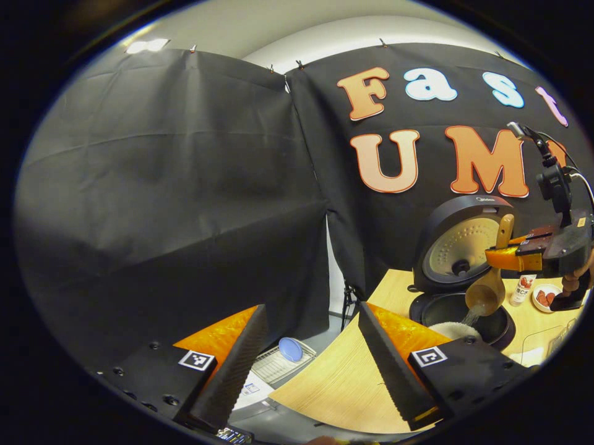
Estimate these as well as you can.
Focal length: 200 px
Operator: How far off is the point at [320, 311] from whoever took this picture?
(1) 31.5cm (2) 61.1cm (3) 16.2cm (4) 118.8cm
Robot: 4
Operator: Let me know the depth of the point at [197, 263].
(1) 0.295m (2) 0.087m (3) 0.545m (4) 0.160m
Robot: 3
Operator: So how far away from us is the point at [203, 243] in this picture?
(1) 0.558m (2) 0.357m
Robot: 1
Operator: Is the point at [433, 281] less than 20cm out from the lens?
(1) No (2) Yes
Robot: 1
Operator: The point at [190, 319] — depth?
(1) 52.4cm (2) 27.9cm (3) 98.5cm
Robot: 1
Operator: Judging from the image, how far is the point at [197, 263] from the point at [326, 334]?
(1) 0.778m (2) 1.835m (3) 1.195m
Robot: 3
